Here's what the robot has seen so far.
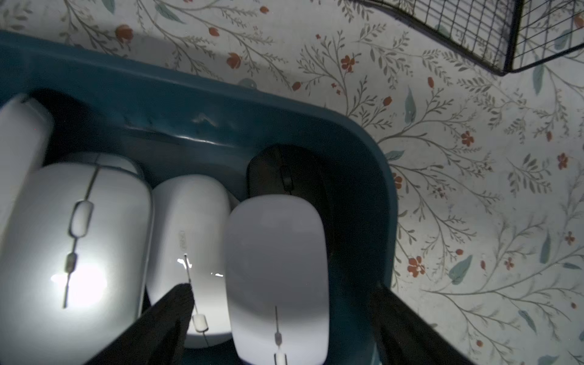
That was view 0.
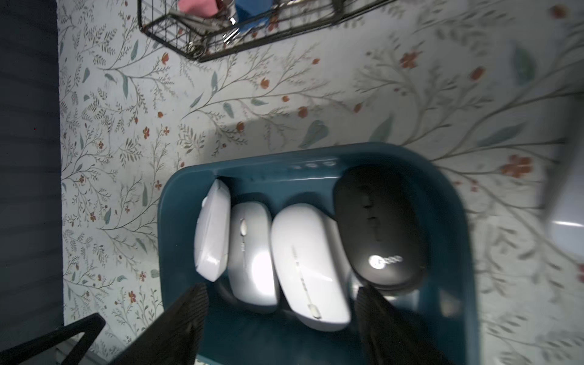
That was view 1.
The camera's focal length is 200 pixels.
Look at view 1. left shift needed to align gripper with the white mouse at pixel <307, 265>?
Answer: nope
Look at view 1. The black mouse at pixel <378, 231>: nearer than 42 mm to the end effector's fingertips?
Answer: nope
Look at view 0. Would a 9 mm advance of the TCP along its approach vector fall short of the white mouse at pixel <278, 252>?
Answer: yep
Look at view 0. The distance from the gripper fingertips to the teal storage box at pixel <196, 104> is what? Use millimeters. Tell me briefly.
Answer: The teal storage box at pixel <196, 104> lies roughly 104 mm from the fingertips.
